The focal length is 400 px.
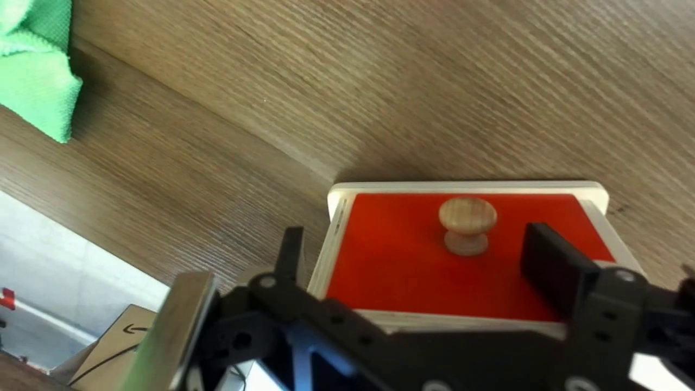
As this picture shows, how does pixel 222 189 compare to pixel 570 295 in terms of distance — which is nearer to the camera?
pixel 570 295

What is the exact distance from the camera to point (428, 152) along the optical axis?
0.226m

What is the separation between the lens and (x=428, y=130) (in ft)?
0.722

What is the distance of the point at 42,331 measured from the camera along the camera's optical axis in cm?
154.1

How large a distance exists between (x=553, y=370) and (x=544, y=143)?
0.164m

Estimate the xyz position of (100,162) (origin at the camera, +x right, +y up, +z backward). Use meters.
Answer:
(-0.173, 0.024, -0.277)

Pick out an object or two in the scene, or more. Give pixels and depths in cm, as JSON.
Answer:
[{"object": "knob", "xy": [467, 216], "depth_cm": 17.6}]

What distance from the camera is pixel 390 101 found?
0.217m

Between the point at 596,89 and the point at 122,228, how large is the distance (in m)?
0.319

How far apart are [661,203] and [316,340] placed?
0.714 ft

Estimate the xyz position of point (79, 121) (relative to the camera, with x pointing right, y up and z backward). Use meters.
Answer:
(-0.178, 0.050, -0.264)

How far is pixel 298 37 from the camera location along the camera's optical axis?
8.28 inches

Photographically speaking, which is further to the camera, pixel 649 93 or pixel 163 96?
pixel 163 96

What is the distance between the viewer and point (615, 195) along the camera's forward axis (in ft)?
0.710

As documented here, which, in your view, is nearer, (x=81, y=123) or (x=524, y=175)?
(x=524, y=175)

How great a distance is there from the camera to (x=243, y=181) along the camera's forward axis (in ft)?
0.856

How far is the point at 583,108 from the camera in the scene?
19.9 centimetres
